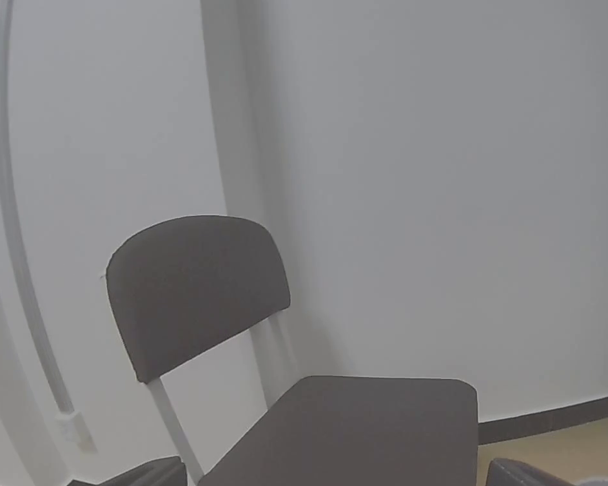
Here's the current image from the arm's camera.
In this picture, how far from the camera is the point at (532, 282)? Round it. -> 31 inches
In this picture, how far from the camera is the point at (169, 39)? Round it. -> 24 inches
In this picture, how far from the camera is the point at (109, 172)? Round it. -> 26 inches
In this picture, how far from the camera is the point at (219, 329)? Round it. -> 20 inches
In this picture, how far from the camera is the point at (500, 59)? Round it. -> 30 inches
